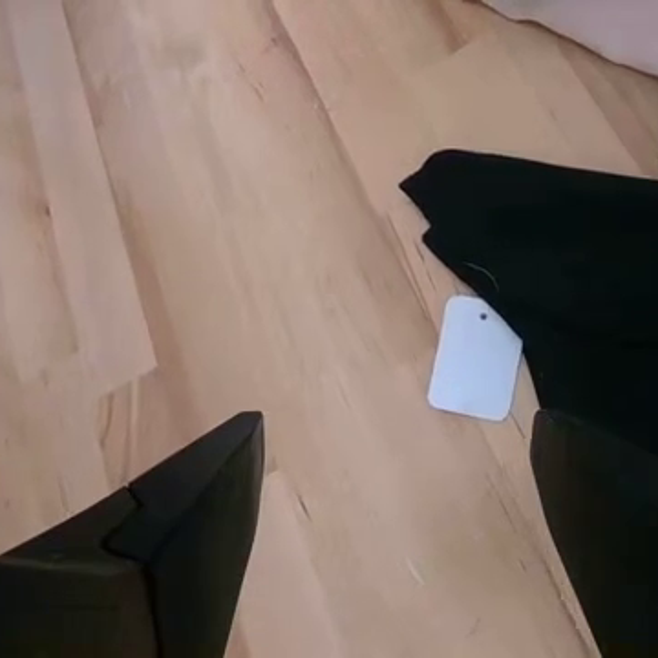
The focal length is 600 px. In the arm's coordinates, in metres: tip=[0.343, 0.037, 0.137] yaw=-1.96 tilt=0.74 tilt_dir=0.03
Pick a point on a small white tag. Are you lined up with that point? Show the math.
Small white tag: pixel (476, 357)
Where the gripper would land if lowered vertically: (505, 484)
Offset right in the picture ~ -0.008 m
Offset up in the picture ~ 0.055 m
Picture right, in the arm's axes = (cos(yaw), sin(yaw)) = (cos(-1.96), sin(-1.96)) = (-0.379, -0.925)
Picture up, in the arm's axes = (-sin(yaw), cos(yaw)) = (0.925, -0.379)
Move = offset right * picture right + offset up * picture up = -0.008 * (-0.379, -0.925) + 0.055 * (0.925, -0.379) = (0.054, -0.013) m
Goal = tip + move = (0.343, 0.037) + (0.054, -0.013) = (0.397, 0.024) m
Length of the move = sqrt(0.054**2 + (-0.013)**2) = 0.056 m
Lined up (within 0.02 m)? 0.056 >= 0.02, so no
